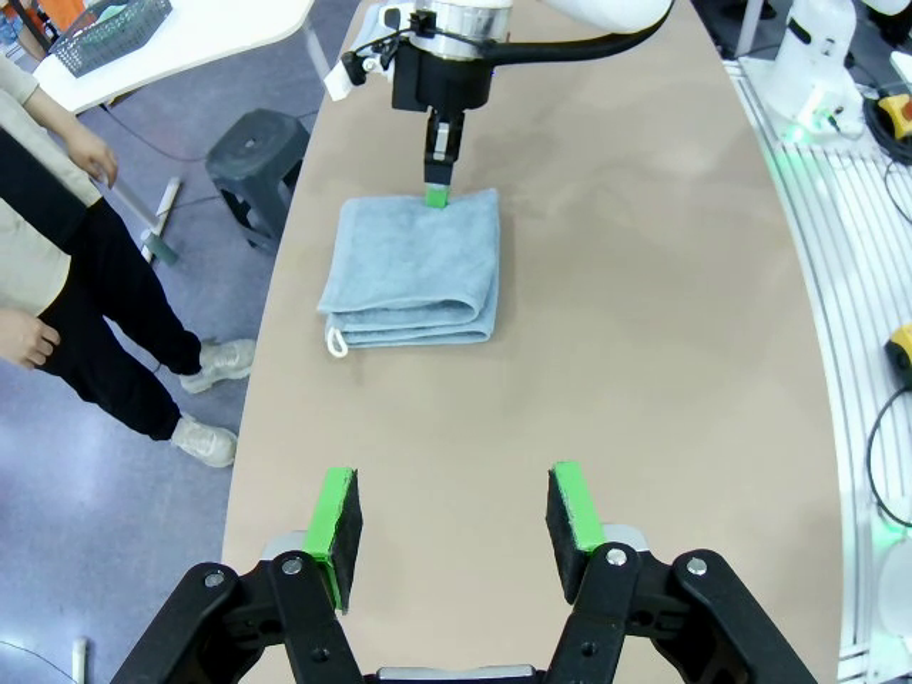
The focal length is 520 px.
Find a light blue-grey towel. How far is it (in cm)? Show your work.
Pixel: (416, 267)
Edges: (329, 273), (497, 266)
Span in pixels = √((497 - 329)² + (273 - 266)²) = 168 px
Physical span ≈ 17.7 cm
Distance = focal length × physical span / span in pixels = 520 × 17.7 / 168 = 54.8 cm
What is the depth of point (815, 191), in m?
0.654
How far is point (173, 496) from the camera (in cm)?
143.3
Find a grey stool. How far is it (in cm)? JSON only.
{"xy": [254, 163], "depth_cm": 130.7}
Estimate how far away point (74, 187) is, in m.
0.779
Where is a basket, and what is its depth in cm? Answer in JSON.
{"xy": [90, 43], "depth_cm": 87.5}
